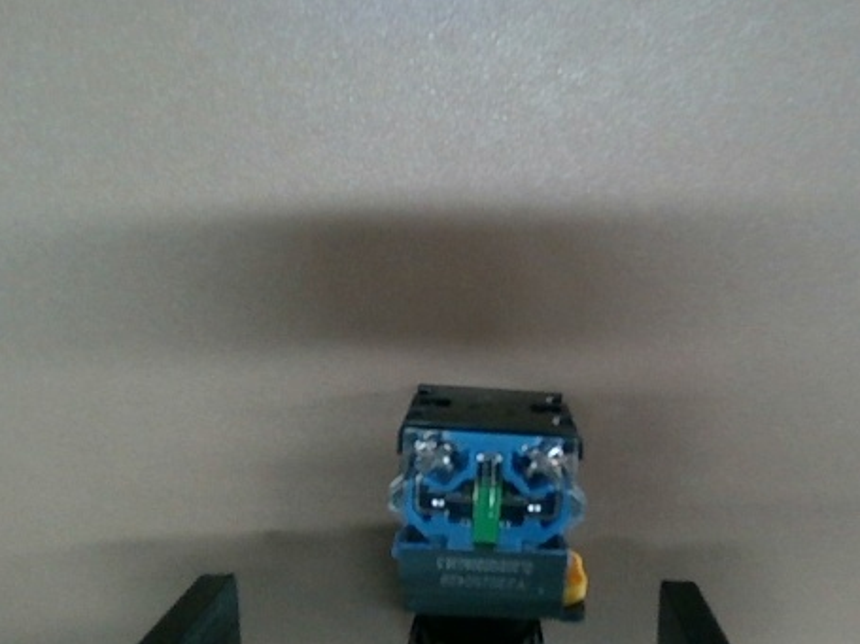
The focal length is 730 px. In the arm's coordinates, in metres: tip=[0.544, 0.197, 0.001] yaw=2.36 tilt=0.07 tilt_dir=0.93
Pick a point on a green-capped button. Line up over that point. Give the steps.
Green-capped button: at (484, 529)
Where the gripper would land: (455, 599)
Gap right in the picture ≈ 0.007 m
Gap up in the picture ≈ 0.027 m
Picture right, in the arm's axes = (cos(yaw), sin(yaw)) = (cos(2.36), sin(2.36)) = (-0.710, 0.704)
Picture up, in the arm's axes = (-sin(yaw), cos(yaw)) = (-0.704, -0.710)
Move = gap right × picture right + gap up × picture up = 0.007 × (-0.710, 0.704) + 0.027 × (-0.704, -0.710) = (-0.024, -0.014) m
New position = tip + move = (0.544, 0.197) + (-0.024, -0.014) = (0.520, 0.183) m
Length of the move = √((-0.024)² + (-0.014)²) = 0.028 m
Lined up before the move (within 0.02 m)? 0.028 ≥ 0.02, so no
